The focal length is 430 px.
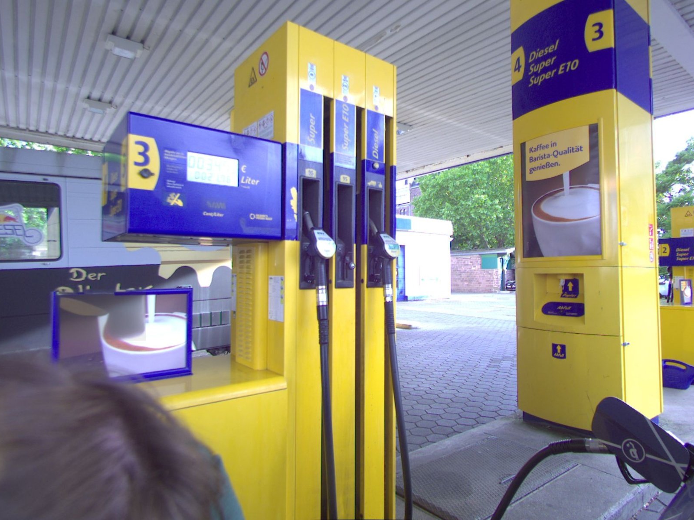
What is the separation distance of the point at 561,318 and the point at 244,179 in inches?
614

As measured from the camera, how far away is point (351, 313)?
10.4 metres

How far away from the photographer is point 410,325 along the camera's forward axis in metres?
11.1

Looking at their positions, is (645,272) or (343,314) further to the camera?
(343,314)

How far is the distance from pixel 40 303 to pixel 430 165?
11234 mm

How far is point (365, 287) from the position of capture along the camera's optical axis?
11.0 meters

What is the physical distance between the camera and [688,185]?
2230 centimetres

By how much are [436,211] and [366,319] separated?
2988cm

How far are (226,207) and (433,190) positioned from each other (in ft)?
127

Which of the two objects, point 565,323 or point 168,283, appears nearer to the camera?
point 168,283

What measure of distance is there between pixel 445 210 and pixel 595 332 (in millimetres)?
26793

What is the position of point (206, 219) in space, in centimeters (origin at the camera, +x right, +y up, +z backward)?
(-40, 11, -125)

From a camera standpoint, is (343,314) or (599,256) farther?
(343,314)

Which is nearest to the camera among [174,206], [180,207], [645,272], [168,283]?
[174,206]

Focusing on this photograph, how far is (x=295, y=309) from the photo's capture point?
1815 centimetres

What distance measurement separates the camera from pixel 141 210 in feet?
4.33

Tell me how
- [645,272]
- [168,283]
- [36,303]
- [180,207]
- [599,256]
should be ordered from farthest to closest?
[168,283] → [36,303] → [645,272] → [599,256] → [180,207]

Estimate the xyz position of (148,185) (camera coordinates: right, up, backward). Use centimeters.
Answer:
(-62, 22, -137)

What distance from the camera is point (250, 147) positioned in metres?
1.39

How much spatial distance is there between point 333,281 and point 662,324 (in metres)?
15.9

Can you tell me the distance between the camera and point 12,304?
4.27 metres

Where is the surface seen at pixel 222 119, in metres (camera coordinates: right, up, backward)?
(-0.38, 0.42, -1.34)

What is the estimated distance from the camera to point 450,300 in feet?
77.4
